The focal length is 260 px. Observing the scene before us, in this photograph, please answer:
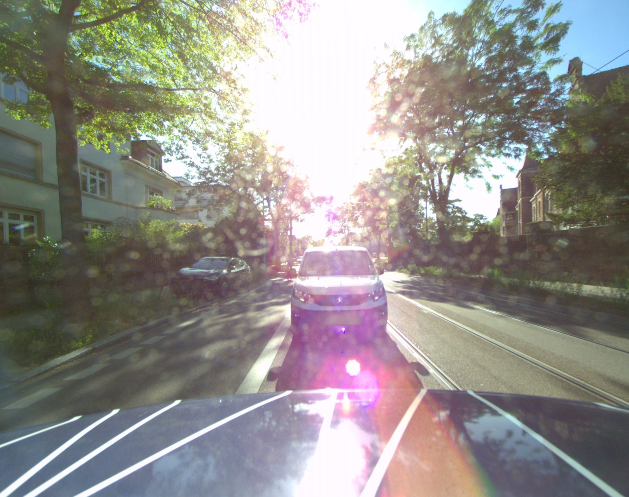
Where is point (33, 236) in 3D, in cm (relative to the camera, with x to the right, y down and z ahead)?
(-1314, -51, 1361)

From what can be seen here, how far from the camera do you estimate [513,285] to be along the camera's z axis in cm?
895

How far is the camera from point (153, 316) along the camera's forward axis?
7.45 metres

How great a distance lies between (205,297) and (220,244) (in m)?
19.6

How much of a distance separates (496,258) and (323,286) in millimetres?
14787

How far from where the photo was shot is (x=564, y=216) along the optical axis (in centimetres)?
1638

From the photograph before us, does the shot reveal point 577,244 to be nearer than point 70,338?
No

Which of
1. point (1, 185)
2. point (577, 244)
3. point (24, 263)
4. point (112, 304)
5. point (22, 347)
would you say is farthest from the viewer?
point (1, 185)

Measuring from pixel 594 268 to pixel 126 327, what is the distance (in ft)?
50.2

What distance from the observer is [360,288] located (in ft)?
15.4

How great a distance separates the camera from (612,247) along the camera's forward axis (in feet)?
27.9

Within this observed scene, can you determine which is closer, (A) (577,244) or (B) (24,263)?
(B) (24,263)

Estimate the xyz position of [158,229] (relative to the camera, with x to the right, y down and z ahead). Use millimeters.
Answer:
(-10385, -1255, 18756)

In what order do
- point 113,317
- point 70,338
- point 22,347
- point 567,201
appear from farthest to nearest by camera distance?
point 567,201 > point 113,317 > point 70,338 > point 22,347

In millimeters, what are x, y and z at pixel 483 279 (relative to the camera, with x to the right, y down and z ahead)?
(7660, 1417, 11125)

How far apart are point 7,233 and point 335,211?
208 ft

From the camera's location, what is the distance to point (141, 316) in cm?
699

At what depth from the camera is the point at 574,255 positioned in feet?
32.6

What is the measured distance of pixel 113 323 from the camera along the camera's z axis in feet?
20.5

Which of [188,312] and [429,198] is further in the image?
[429,198]

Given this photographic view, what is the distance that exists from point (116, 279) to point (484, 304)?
13710 mm

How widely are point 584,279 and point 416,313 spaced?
8.33 meters

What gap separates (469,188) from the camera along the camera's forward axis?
17.8 m
